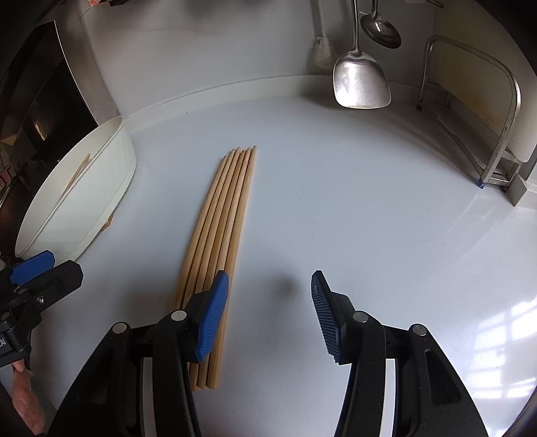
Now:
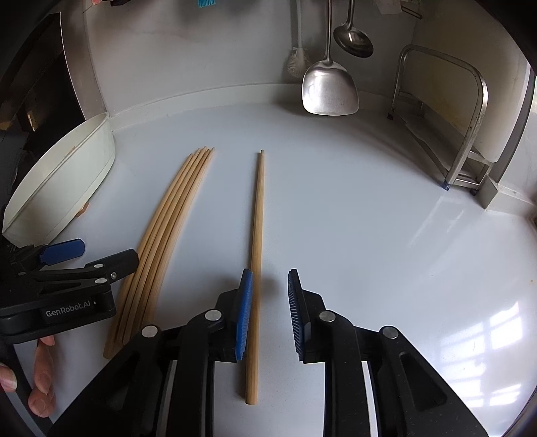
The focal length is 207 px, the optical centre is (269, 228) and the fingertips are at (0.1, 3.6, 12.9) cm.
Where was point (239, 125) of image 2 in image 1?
[271, 121]
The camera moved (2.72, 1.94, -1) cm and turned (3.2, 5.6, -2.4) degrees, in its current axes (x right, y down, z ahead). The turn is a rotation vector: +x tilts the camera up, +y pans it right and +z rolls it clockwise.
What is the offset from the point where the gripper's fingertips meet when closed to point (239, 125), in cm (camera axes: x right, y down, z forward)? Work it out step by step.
In image 1: (271, 121)
Lens distortion: too large to triangulate
Depth ≈ 29.4 cm
Right of the camera ≈ -4.7 cm
Down from the camera ≈ -16.2 cm
From the fingertips = (right, down, depth) - fingertips = (-4.7, -16.2, 29.4) - (0.1, 3.6, 12.9) = (-4.8, -19.8, 16.5) cm
Between the fingers? no
